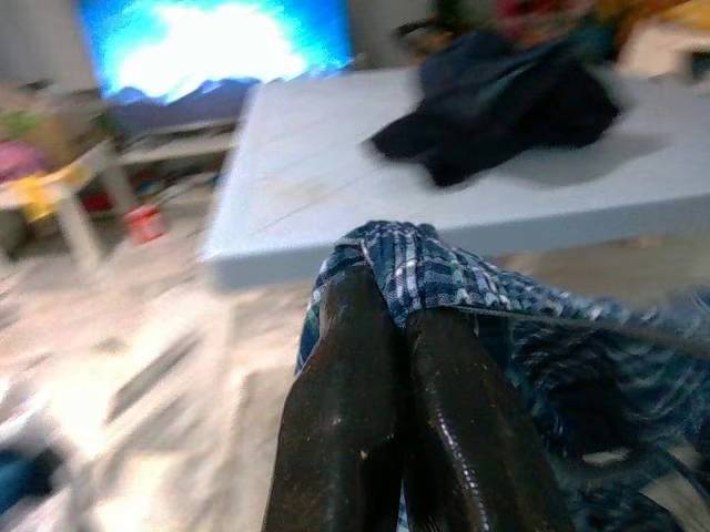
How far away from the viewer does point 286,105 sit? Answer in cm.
Its depth is about 88.6 centimeters.
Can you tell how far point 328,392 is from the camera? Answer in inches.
Looks like 2.4 inches.
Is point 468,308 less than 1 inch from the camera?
nope
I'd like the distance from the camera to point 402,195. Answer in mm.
Somewhere near 500 millimeters.
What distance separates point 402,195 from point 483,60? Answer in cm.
Roughly 17.0 centimeters in a straight line.
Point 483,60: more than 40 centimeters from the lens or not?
yep
